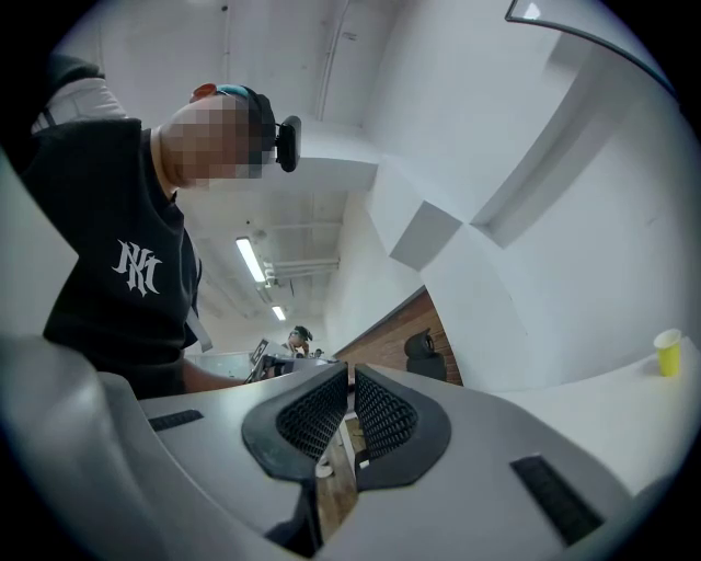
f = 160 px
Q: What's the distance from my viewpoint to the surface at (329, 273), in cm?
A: It's about 364.8 centimeters away.
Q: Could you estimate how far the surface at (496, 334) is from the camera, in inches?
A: 20.4 inches.
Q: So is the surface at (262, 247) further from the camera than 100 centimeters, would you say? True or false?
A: True
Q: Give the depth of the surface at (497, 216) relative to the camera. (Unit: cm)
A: The camera is 58.8 centimeters from the surface at (497, 216).
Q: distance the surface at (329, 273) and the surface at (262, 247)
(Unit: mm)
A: Straight line: 1519 millimeters.
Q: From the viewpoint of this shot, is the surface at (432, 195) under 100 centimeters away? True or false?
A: True
